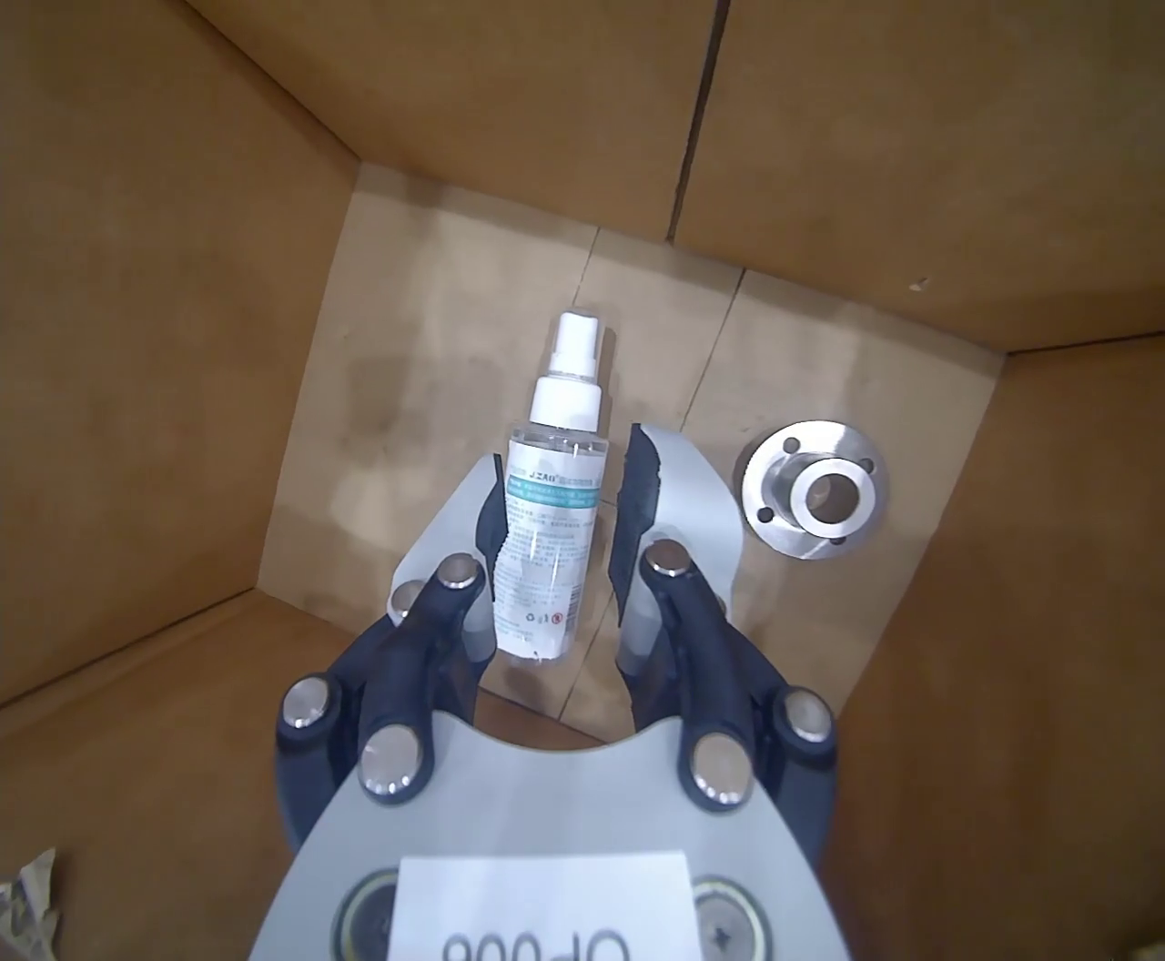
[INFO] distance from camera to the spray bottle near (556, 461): 14.6 cm.
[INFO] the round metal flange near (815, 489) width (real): 5.8 cm.
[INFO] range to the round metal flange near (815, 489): 17.0 cm.
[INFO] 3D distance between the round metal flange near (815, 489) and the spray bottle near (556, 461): 10.6 cm.
